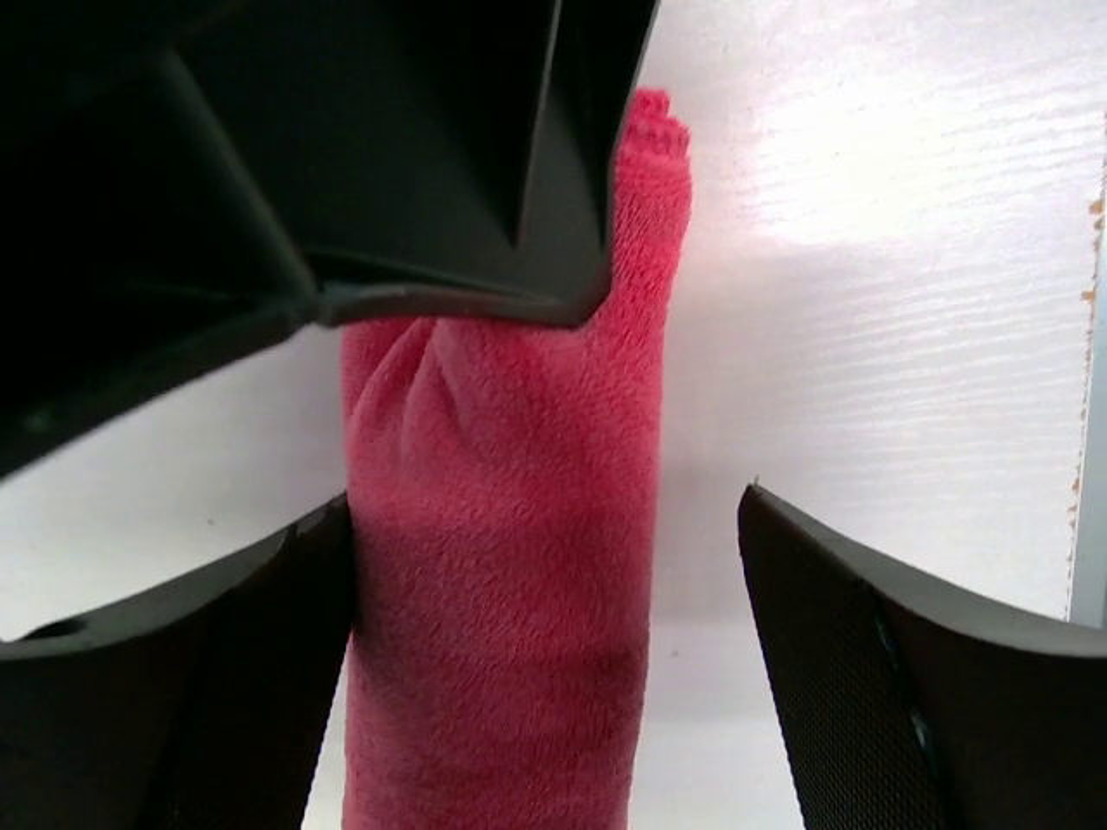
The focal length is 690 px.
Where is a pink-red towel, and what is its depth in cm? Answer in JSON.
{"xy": [500, 571], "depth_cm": 12.1}
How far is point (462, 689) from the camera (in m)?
0.125
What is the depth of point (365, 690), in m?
0.133
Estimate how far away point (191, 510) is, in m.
0.201
